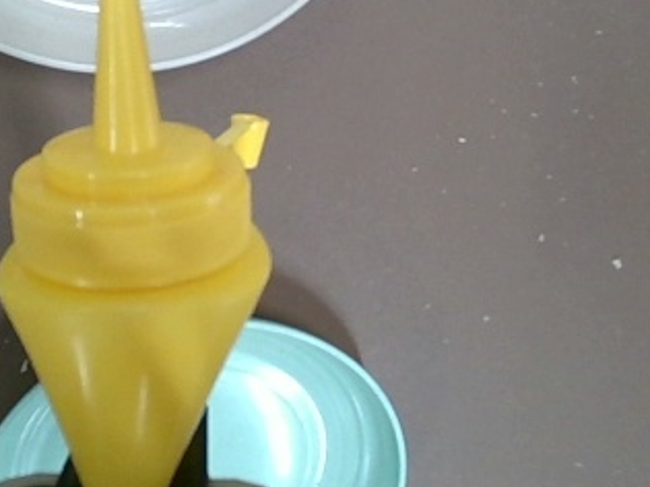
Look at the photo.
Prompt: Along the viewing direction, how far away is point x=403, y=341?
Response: I'd estimate 15.4in.

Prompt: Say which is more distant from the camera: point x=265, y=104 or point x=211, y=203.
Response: Farther: point x=265, y=104

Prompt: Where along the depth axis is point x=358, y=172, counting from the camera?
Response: Depth: 13.5in.

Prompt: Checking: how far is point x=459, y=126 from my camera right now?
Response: About 13.7in from the camera.

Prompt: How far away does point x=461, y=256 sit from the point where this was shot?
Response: Roughly 15.0in from the viewpoint.

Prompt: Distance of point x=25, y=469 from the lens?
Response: The depth is 13.5in.

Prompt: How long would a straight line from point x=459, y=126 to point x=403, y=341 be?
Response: About 4.2in.

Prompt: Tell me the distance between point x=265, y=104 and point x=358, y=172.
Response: Best guess: 2.1in.

